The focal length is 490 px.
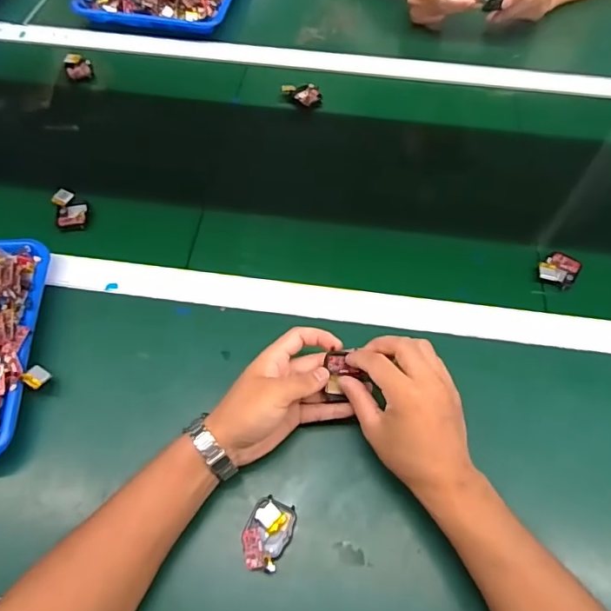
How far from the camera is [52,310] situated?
1.687ft

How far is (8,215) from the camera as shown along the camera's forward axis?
0.890 m

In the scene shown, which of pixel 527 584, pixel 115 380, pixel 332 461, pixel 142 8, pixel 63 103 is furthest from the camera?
pixel 63 103

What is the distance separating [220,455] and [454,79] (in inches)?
26.26

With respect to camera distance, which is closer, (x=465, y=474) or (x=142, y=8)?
(x=465, y=474)

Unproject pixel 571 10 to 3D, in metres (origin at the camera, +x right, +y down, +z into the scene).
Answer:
(0.515, -0.570, 0.950)

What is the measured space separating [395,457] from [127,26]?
0.748 metres

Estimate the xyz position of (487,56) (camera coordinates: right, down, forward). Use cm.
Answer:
(30.5, -41.7, 82.4)

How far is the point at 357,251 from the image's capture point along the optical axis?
24.55 inches

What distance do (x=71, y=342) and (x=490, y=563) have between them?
0.434m

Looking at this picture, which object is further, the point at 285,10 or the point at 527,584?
the point at 285,10

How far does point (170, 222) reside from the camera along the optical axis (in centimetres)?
59.4

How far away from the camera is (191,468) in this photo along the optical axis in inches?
15.42

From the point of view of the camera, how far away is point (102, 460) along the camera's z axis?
46.2 cm

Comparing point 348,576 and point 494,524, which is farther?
point 348,576

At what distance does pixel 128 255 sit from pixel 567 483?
517mm

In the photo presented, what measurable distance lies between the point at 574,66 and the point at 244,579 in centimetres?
109.4

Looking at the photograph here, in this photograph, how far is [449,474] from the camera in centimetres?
37.6

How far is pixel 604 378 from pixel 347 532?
0.305m

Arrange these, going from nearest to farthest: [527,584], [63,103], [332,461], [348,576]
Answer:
[527,584], [348,576], [332,461], [63,103]

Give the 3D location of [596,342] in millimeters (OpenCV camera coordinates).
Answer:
(314, 40, 525)

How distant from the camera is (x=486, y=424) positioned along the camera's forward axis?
0.486m

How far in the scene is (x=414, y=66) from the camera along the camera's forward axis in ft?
2.550
